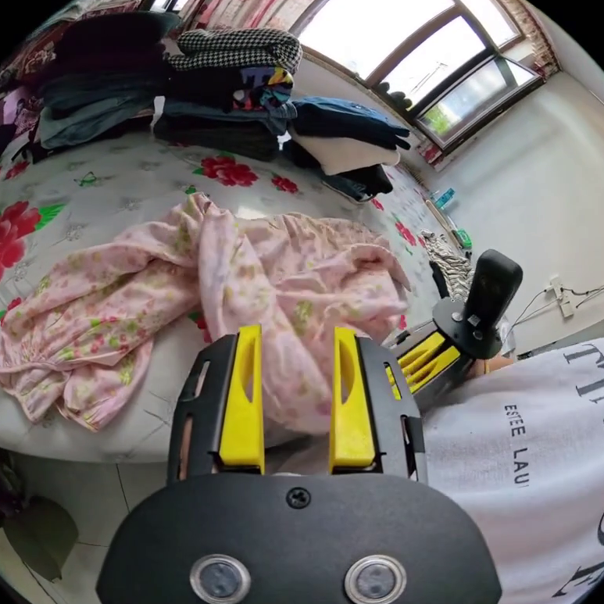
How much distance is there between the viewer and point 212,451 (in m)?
0.056

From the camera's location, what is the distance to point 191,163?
430 millimetres

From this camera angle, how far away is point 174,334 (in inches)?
10.19

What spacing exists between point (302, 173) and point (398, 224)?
466mm

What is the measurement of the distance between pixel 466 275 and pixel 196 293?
100.9 centimetres

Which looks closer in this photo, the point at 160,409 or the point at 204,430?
the point at 204,430

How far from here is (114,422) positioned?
0.169 m

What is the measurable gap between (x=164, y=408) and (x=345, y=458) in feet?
0.799

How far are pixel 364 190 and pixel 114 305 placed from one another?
79.3 centimetres

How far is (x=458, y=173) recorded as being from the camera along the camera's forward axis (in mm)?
1470

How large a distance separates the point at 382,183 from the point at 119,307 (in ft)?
2.655

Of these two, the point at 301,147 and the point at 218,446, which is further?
the point at 301,147

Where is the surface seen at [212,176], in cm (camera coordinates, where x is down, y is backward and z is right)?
(-29.0, -44.2, -20.1)

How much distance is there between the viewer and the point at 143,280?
0.800ft

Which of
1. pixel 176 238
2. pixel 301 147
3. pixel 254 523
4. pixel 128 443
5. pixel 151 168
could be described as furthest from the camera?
pixel 301 147

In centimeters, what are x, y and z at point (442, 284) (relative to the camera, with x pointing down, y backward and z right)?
(-8.3, -79.8, 57.3)

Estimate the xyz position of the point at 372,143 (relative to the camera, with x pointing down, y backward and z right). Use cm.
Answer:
(-48.3, -55.7, 20.7)

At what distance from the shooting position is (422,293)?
67.9 cm

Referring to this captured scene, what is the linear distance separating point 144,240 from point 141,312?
0.344ft

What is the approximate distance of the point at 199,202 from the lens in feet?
0.922

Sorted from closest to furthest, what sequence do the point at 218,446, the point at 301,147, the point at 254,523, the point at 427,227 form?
the point at 254,523 < the point at 218,446 < the point at 301,147 < the point at 427,227

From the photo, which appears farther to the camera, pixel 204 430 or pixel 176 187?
pixel 176 187

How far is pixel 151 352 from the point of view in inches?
9.02
